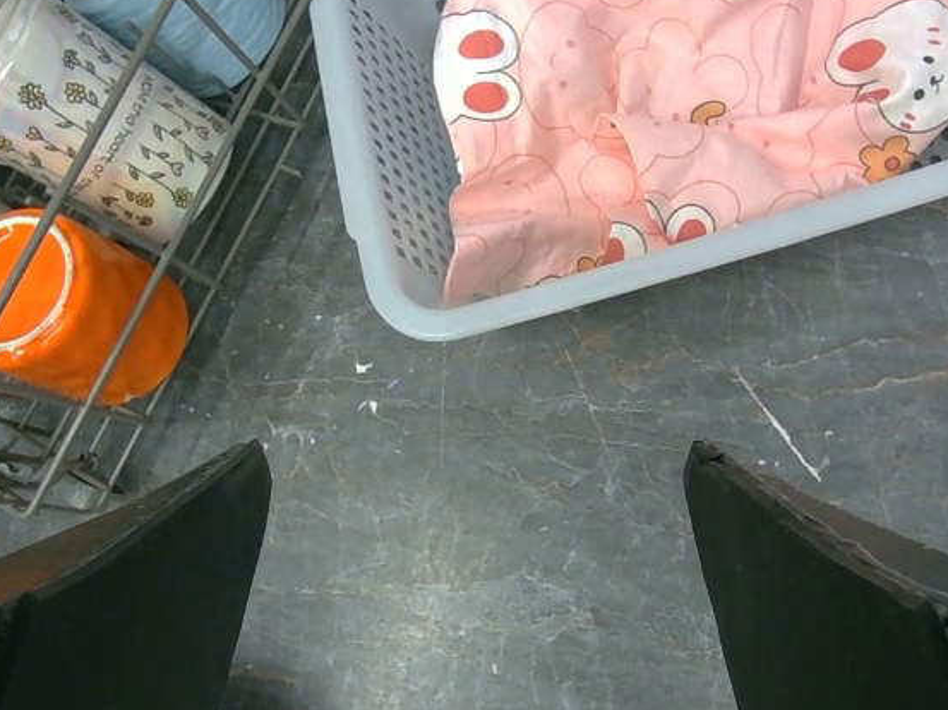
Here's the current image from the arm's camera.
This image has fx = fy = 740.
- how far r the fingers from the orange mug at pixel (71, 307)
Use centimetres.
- The straight-line distance between the gripper tips and the orange mug at pixel (71, 307) is 28.5 centimetres.
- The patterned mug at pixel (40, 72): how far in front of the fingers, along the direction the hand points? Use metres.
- Only counting the approach direction, the patterned mug at pixel (40, 72) is forward of the fingertip plane by 0.252 metres.
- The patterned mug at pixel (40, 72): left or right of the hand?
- In the photo, the patterned mug at pixel (40, 72) is found to the left of the gripper.
